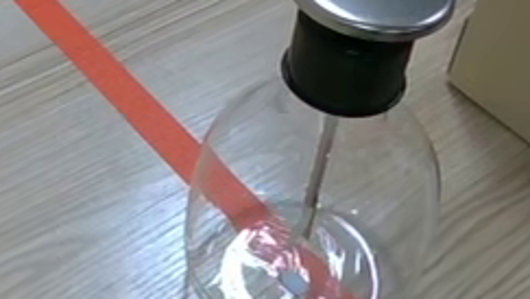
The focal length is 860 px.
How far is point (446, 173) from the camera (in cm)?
40.4
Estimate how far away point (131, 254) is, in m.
0.366
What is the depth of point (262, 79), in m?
0.437
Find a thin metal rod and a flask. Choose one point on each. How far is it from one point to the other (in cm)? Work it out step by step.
Thin metal rod: pixel (330, 121), depth ≈ 27.2 cm
Flask: pixel (315, 182), depth ≈ 27.9 cm
Gap across the image ≈ 2.0 cm
Depth gap = 27.9 − 27.2 = 0.7 cm
Total distance = √(gap across the image² + depth gap²) = √(2.0² + 0.7²) = 2.1 cm
